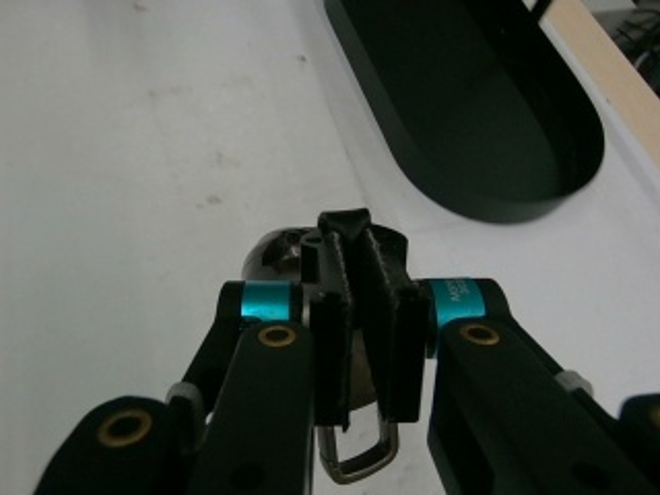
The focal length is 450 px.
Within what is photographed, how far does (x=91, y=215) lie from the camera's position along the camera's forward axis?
264mm

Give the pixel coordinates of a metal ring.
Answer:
[357,454]

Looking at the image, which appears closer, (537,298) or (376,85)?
(537,298)

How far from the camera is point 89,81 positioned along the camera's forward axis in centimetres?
30.7

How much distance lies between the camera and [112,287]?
0.813 feet

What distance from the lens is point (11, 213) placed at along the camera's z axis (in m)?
0.26

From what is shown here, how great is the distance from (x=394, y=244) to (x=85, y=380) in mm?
201

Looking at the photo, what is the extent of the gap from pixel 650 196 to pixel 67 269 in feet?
1.35

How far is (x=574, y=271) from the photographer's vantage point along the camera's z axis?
12.24 inches

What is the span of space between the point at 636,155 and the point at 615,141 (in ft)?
0.06

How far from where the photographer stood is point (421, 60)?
373mm

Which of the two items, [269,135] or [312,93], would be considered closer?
[269,135]

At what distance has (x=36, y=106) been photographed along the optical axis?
29.0 centimetres

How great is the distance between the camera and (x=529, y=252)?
1.020 feet

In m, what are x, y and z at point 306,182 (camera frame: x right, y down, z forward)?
(-0.016, -0.044, 0.302)

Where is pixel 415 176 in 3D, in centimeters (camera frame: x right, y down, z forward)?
(5.8, -4.9, 31.3)

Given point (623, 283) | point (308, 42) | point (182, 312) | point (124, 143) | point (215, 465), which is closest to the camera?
point (215, 465)

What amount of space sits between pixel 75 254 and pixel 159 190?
0.207ft
